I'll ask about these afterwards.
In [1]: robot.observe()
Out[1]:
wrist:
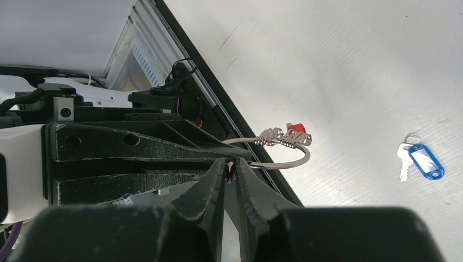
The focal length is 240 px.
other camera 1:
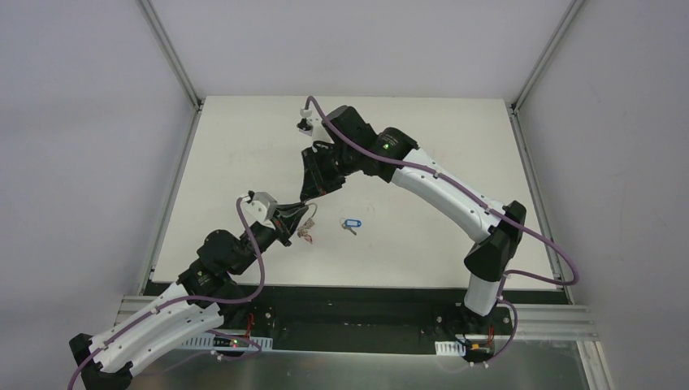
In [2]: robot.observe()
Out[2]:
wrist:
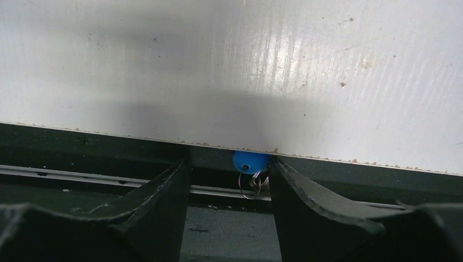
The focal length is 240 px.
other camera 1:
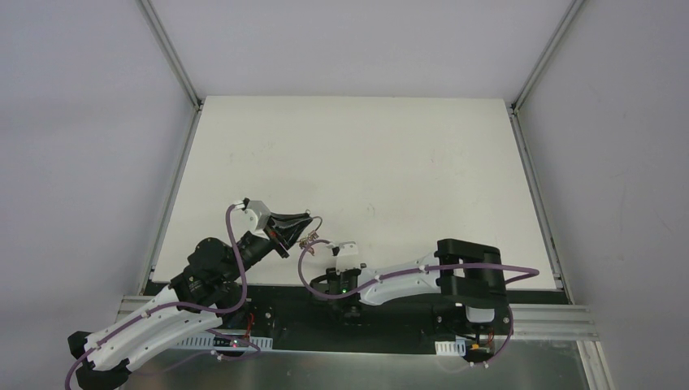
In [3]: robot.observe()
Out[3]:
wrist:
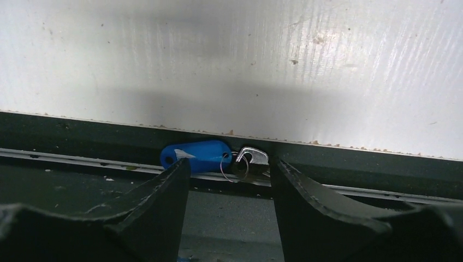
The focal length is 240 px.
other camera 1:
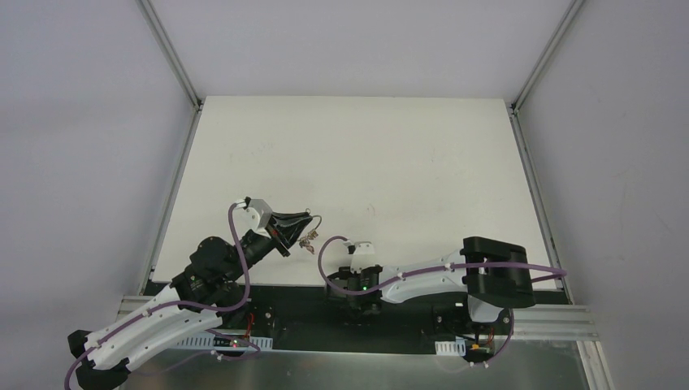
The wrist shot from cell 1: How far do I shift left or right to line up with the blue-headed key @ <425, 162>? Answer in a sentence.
The lateral move that lines the hand up with the blue-headed key @ <425, 162> is 24.9cm to the right.
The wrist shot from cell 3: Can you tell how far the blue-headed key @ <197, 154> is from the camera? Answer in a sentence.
The blue-headed key @ <197, 154> lies at roughly 13.7cm from the camera.
